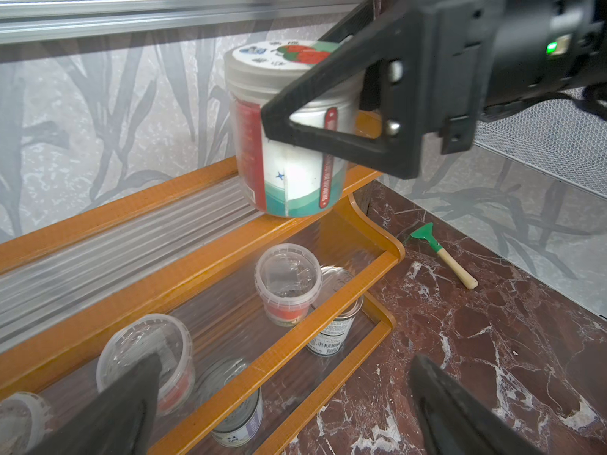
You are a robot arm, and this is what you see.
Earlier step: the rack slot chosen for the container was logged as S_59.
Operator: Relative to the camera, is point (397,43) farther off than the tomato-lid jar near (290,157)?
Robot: No.
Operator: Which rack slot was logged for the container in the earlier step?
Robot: Slot S_59
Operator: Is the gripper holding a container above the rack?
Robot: Yes, it is.
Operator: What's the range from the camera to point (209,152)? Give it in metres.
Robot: 0.495
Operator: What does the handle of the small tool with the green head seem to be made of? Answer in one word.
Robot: Wood
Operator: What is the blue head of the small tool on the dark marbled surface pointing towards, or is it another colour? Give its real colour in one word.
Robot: Green
